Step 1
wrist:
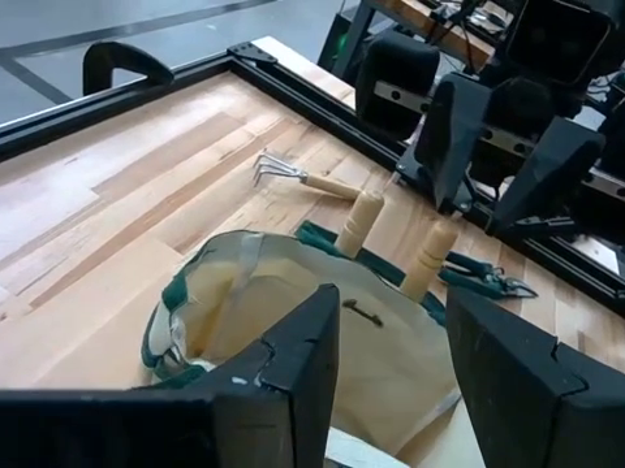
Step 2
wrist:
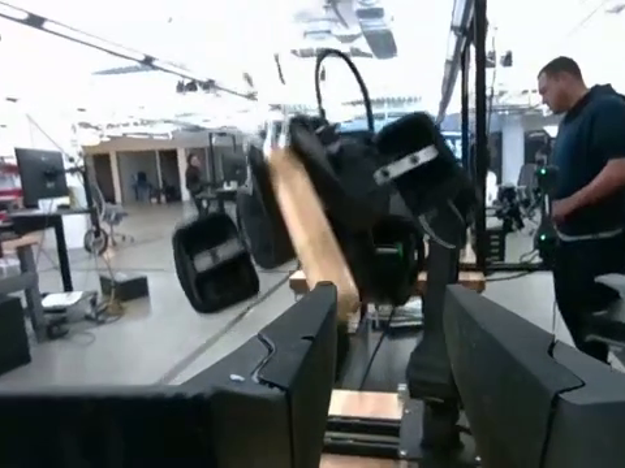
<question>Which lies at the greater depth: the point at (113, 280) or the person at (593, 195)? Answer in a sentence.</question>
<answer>Of the point at (113, 280) and the person at (593, 195), the more distant from the viewpoint is the point at (113, 280).</answer>
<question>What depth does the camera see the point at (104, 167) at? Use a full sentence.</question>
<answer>The distance between the camera and the point at (104, 167) comes out to 197.8 in.</answer>
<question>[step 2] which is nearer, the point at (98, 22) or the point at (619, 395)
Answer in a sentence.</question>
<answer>Of the point at (98, 22) and the point at (619, 395), the shallower in depth is the point at (619, 395).</answer>
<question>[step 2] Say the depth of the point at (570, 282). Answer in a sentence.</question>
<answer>From where the picture was taken, the point at (570, 282) is about 72.4 in away.</answer>
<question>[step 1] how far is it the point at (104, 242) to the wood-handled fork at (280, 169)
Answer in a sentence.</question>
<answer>Between the point at (104, 242) and the wood-handled fork at (280, 169), the distance is 9.0 in.</answer>
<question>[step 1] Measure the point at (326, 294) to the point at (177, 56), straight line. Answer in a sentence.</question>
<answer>The actual distance between the point at (326, 294) and the point at (177, 56) is close to 100.7 in.</answer>
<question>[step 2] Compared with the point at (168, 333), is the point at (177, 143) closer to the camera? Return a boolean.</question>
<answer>false</answer>
